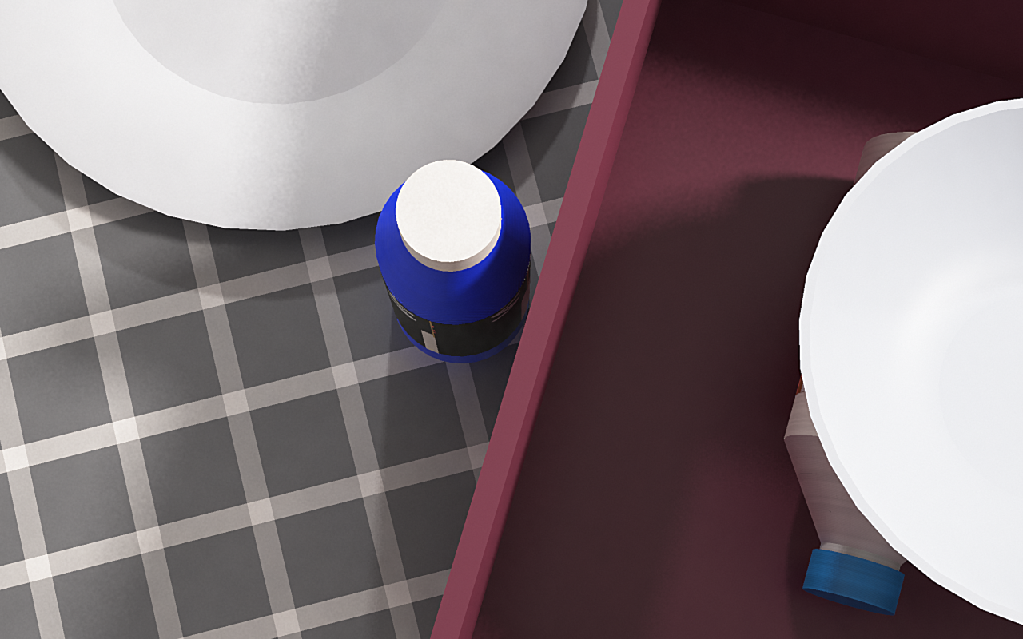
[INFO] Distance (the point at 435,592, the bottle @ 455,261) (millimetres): 151
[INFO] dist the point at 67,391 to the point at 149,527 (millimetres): 56
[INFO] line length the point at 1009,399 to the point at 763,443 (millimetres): 99
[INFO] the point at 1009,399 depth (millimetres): 573
